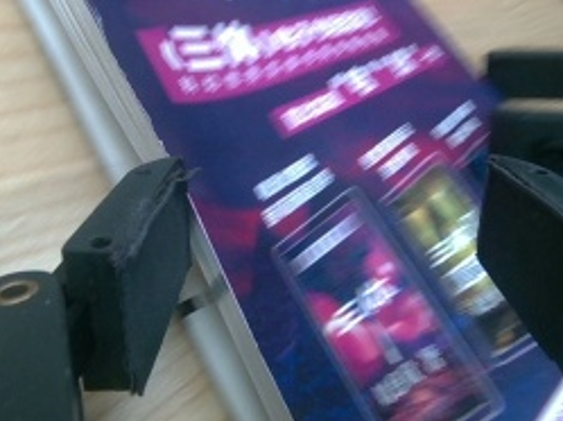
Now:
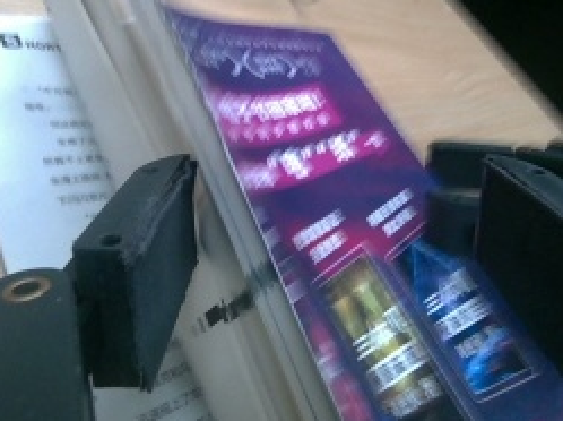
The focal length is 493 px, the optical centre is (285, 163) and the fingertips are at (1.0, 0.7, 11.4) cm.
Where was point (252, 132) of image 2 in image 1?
[310, 55]
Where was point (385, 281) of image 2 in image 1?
[459, 188]
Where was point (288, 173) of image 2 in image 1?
[351, 92]
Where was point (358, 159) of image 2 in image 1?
[419, 73]
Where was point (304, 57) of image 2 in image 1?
out of view
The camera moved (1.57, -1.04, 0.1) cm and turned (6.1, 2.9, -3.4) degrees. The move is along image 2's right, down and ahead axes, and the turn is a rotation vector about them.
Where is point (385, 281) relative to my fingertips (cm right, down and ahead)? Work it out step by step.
Match in image 1: (459, 188)
Lens distortion: small
With the camera's turn undone = (459, 188) rotated by (-6.1, -2.9, 3.4) degrees = (430, 250)
Shift in x = 430 - 385 = 45 px
Pixels from centre = 430 - 285 = 145 px
Depth = (focal length × move right - pixels from centre × move ahead) / shift = (493 × 1.57 - 145 × 0.1) / 45 = (774.01 - 14.5) / 45 = 759.51 / 45 = 16.9 cm
Right of the camera = (x - centre x) × depth / focal length = (385 - 285) × 16.9 / 493 = 3.4 cm
Down from the camera = (y - centre y) × depth / focal length = (281 - 163) × 16.9 / 493 = 4.0 cm
From the fingertips = (right, down, depth) - fingertips = (3.4, 4.0, 16.9) - (1.0, 0.7, 11.4) = (2.4, 3.3, 5.5) cm
Between the fingers? no
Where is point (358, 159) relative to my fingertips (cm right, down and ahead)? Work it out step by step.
Match in image 1: (419, 73)
Lens distortion: small
With the camera's turn undone = (419, 73) rotated by (-6.1, -2.9, 3.4) degrees = (394, 134)
Shift in x = 394 - 358 = 36 px
Pixels from centre = 394 - 285 = 109 px
Depth = (focal length × move right - pixels from centre × move ahead) / shift = (493 × 1.57 - 109 × 0.1) / 36 = (774.01 - 10.9) / 36 = 763.11 / 36 = 21.2 cm
Right of the camera = (x - centre x) × depth / focal length = (358 - 285) × 21.2 / 493 = 3.1 cm
Down from the camera = (y - centre y) × depth / focal length = (159 - 163) × 21.2 / 493 = -0.2 cm
From the fingertips = (right, down, depth) - fingertips = (3.1, -0.2, 21.2) - (1.0, 0.7, 11.4) = (2.1, -0.9, 9.8) cm
Between the fingers? no
